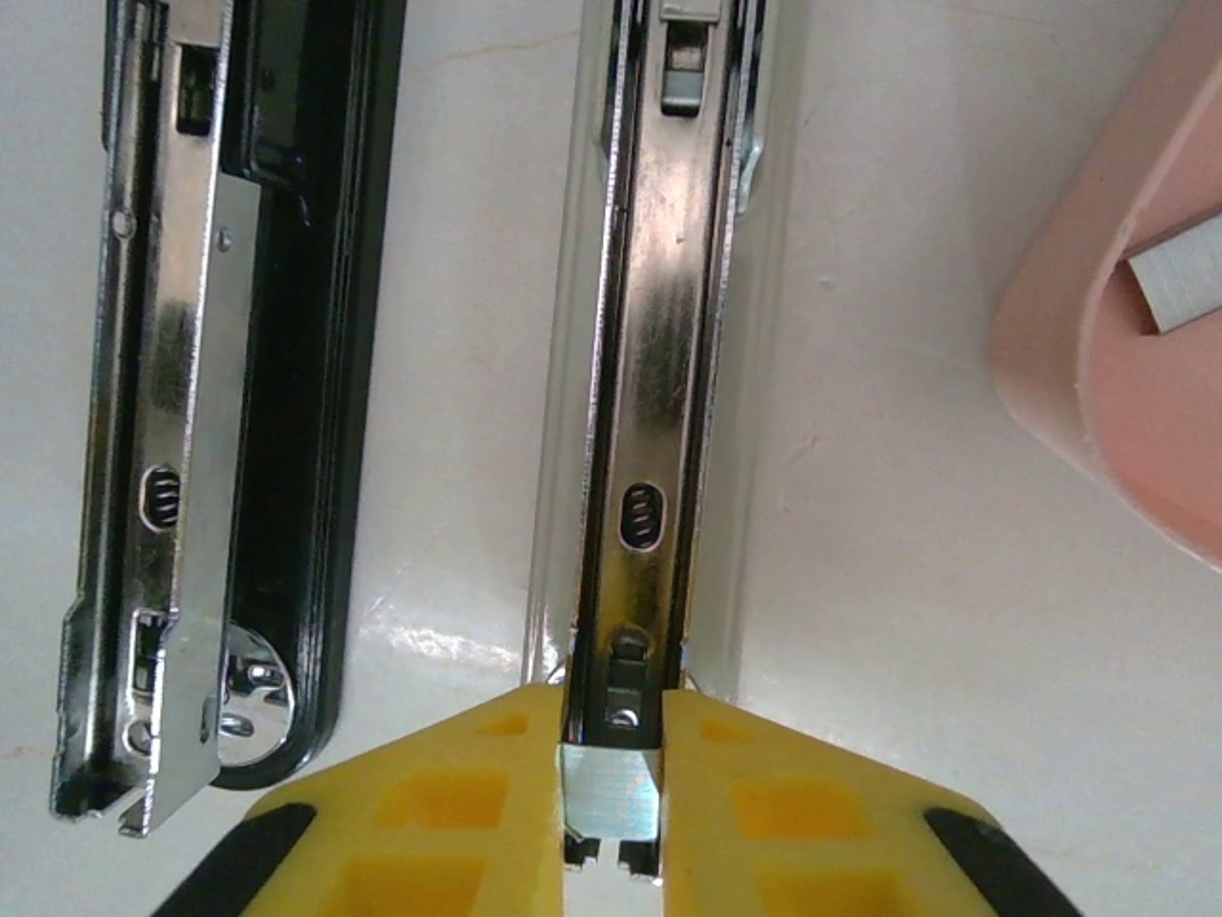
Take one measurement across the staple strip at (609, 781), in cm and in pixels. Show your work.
True span ~ 1.1 cm
Edge pixels: (606, 838), (611, 749)
Span in the image = sqrt((611 - 606)**2 + (838 - 749)**2) = 89 px
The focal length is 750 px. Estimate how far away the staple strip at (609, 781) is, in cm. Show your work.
Depth = focal length * true span / span in the image = 750 * 1.1 / 89 = 9.3 cm
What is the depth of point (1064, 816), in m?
0.12
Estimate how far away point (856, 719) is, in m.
0.13
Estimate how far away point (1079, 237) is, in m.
0.09
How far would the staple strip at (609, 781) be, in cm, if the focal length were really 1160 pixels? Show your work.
Depth = focal length * true span / span in the image = 1160 * 1.1 / 89 = 14.3 cm
